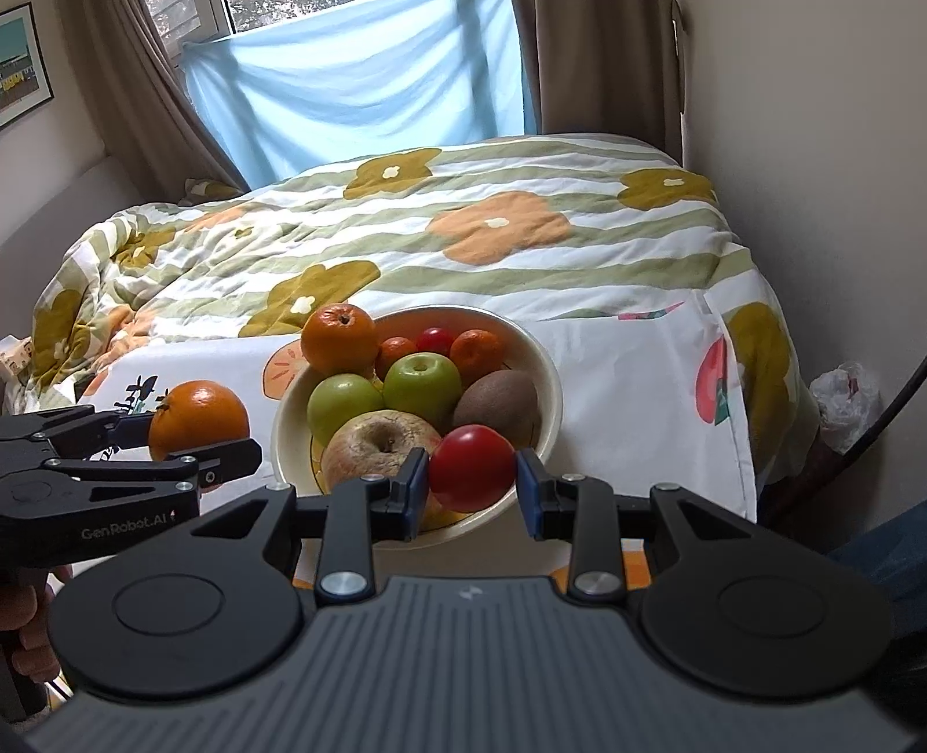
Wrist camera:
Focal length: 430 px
| the white fruit-print cloth at pixel (632,383) depth estimate (metres) | 0.306 |
| the small red tomato at pixel (473,468) span across (metres) | 0.031 |
| closer to camera (the small red tomato at pixel (473,468) vs the brownish apple at pixel (380,445)) | small red tomato |
| the small red tomato at pixel (473,468)–the flowered quilt at pixel (464,232) distance (metres) | 0.766 |
| the kiwi at pixel (499,405) distance to camera (metres) | 0.266 |
